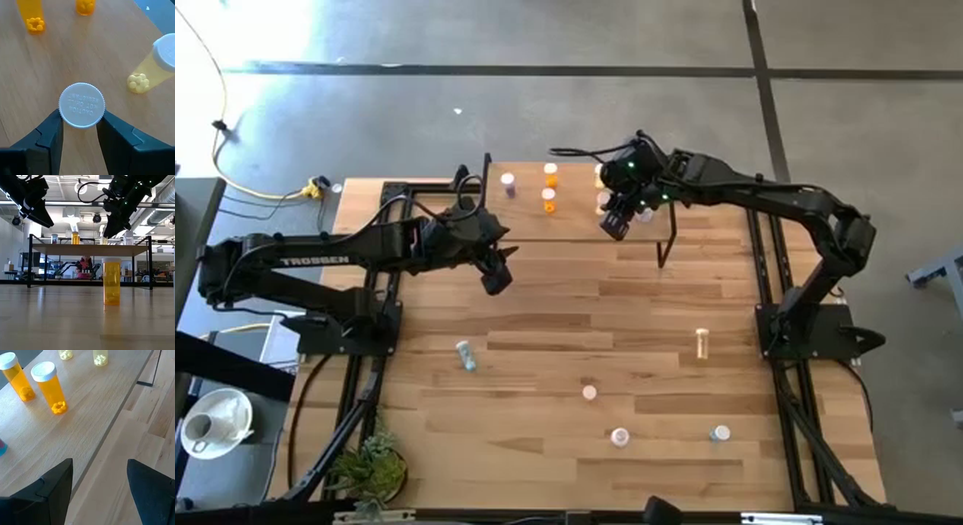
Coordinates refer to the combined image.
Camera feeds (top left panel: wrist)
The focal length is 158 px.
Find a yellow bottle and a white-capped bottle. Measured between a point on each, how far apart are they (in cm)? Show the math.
Yellow bottle: at (163, 61), depth ≈ 9.8 cm
White-capped bottle: at (81, 105), depth ≈ 9.0 cm
Difference in the image plane ≈ 5.8 cm
Depth difference = 9.8 - 9.0 = 0.8 cm
Total distance = √(difference in the image plane² + depth difference²) = √(5.8² + 0.8²) = 5.9 cm
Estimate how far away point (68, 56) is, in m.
0.17
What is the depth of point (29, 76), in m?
0.16
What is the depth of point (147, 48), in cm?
16.9
